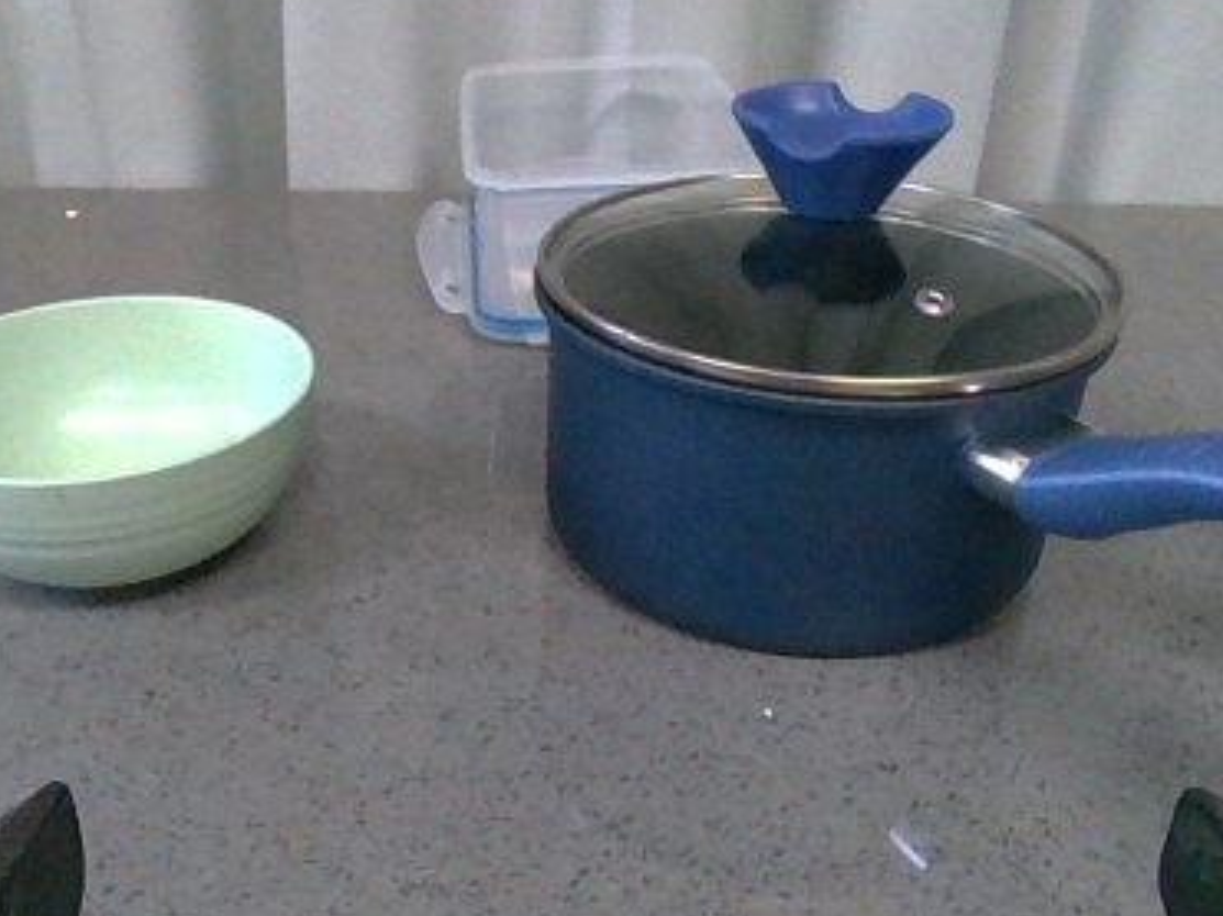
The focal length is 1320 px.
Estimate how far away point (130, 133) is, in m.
0.73
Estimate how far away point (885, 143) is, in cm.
34.3
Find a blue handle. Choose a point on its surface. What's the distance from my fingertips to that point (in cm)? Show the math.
Where the fingertips would meet: at (592, 821), depth ≈ 10.0 cm
Blue handle: at (835, 156), depth ≈ 34.8 cm
Forward = object depth - fingertip depth = 34.8 - 10.0 = 24.8 cm
Right of the fingertips ≈ 8.4 cm
Down from the fingertips ≈ -12.1 cm
Straight-line distance = √(forward² + right² + down²) = √(24.8² + 8.4² + (-12.1)²) = 28.8 cm
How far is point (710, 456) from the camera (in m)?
0.34
